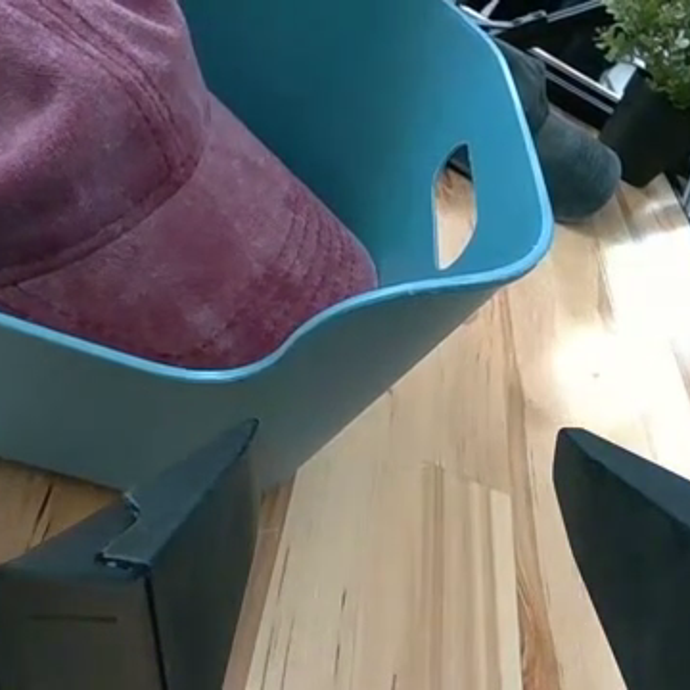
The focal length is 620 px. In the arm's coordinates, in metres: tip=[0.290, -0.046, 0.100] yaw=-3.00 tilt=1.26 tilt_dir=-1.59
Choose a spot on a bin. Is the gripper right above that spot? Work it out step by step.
Bin: pixel (390, 115)
Where the gripper would land: (257, 664)
Gap right in the picture ≈ -0.006 m, ignoring height (the point only appears right of the landing spot because of the viewpoint)
Gap up in the picture ≈ 0.163 m
Picture right, in the arm's axes = (cos(yaw), sin(yaw)) = (cos(-3.00), sin(-3.00)) = (-0.990, -0.141)
Picture up, in the arm's axes = (-sin(yaw), cos(yaw)) = (0.141, -0.990)
Move = gap right × picture right + gap up × picture up = -0.006 × (-0.990, -0.141) + 0.163 × (0.141, -0.990) = (0.029, -0.161) m
Goal = tip + move = (0.290, -0.046) + (0.029, -0.161) = (0.319, -0.207) m
Distance to move = √(0.029² + (-0.161)²) = 0.164 m
Lined up (within 0.02 m)? 0.164 ≥ 0.02, so no
